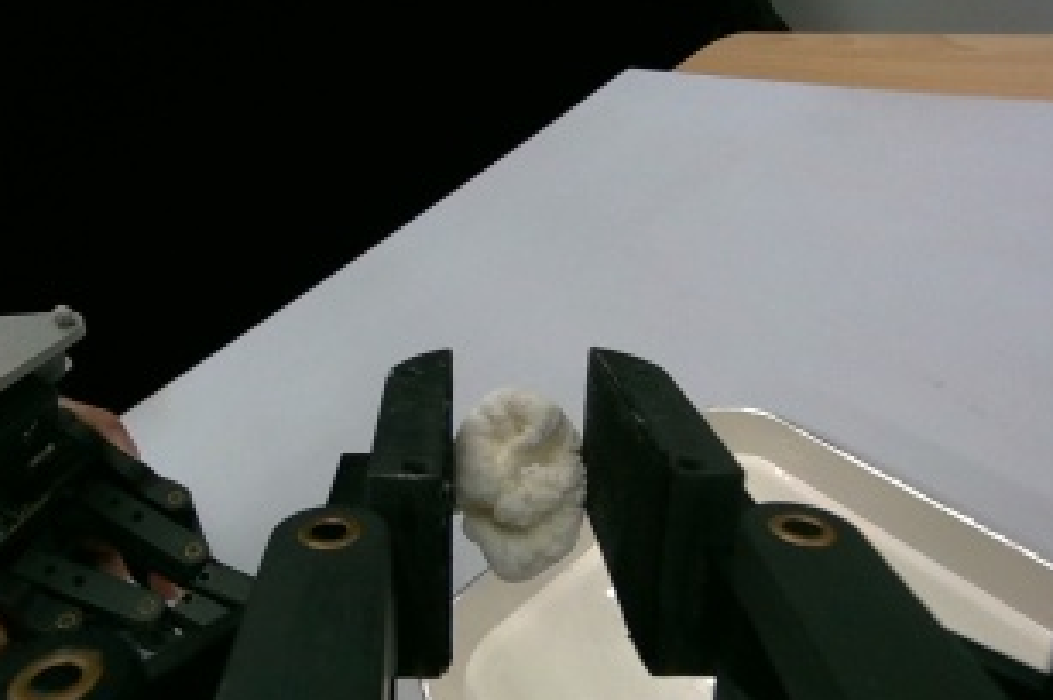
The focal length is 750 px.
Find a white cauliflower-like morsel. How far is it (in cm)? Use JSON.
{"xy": [516, 440], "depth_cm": 9.2}
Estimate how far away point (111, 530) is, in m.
0.269
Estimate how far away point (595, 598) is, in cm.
25.4
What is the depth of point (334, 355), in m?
0.464
